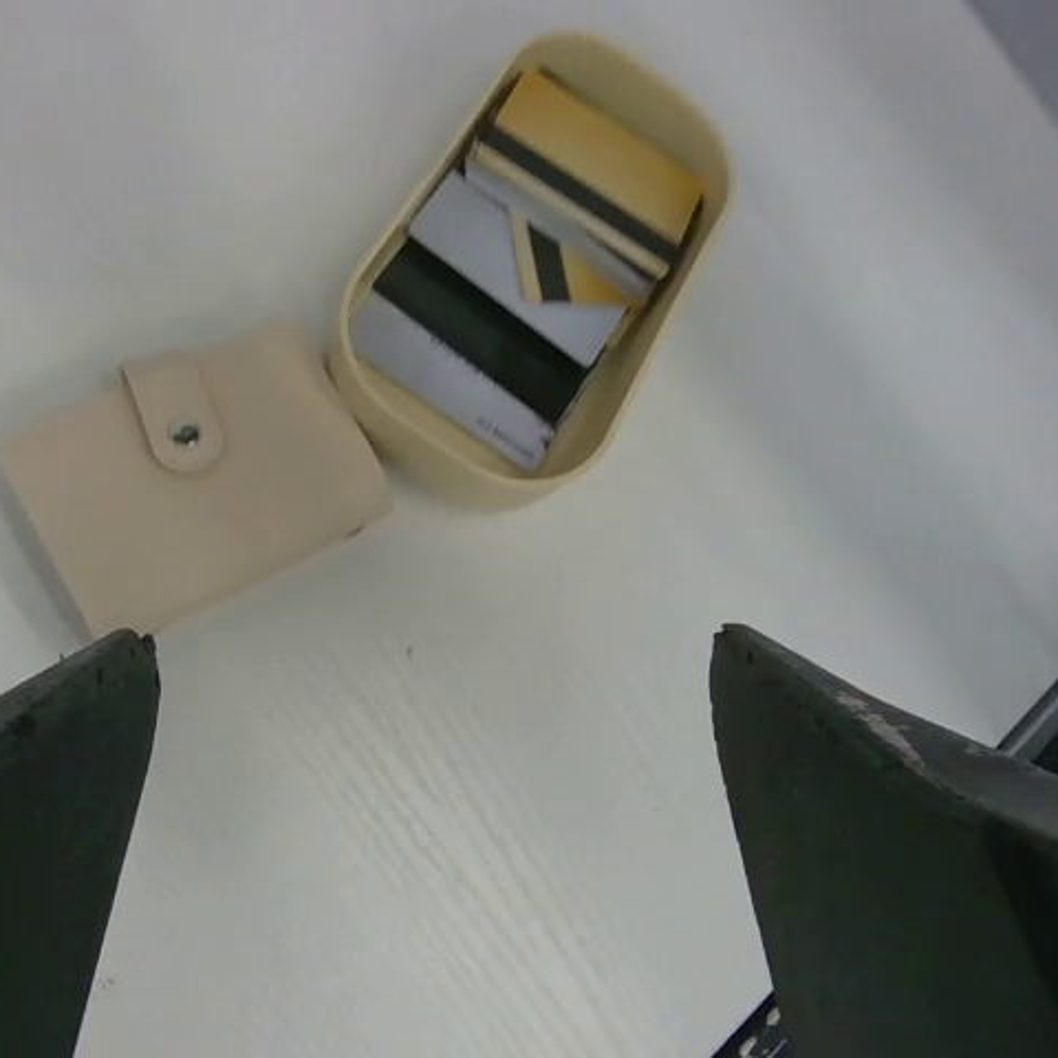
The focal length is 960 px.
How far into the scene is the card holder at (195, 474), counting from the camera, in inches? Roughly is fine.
12in.
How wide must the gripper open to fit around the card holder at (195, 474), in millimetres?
104mm.
